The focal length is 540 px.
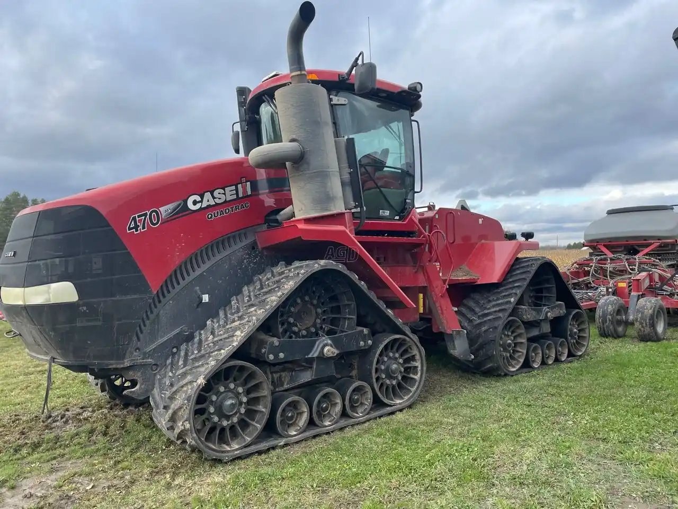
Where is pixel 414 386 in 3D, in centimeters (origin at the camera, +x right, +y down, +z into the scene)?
(78, 135, 560)

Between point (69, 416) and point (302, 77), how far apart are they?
419cm

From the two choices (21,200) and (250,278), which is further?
(21,200)

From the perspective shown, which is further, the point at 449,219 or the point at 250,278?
the point at 449,219

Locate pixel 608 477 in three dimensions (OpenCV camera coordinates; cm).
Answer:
(182, 151, 367)

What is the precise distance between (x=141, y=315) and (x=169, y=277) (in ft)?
1.27

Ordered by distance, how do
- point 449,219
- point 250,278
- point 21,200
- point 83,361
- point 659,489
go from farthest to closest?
point 21,200, point 449,219, point 250,278, point 83,361, point 659,489

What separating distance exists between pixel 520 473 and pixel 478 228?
4.45 metres

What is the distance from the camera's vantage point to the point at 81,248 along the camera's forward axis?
4.18m

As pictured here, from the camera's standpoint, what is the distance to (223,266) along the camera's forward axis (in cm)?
492

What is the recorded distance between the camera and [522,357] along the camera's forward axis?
7.02m

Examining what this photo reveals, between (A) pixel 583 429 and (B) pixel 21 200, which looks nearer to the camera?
(A) pixel 583 429

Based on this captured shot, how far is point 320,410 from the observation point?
4812 mm

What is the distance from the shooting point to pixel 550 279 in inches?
308

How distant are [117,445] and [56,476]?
2.13 feet

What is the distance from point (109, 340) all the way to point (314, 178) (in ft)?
7.19

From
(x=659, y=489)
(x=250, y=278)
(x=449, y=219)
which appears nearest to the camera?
(x=659, y=489)

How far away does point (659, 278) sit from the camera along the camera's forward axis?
34.4 feet

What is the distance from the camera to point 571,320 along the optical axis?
7.89 metres

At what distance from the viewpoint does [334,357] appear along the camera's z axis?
4922mm

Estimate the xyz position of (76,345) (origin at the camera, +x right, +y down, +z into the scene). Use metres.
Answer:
(-2.06, 0.71, 4.27)

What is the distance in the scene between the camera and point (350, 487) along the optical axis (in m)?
3.65

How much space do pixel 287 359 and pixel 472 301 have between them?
3.33 metres
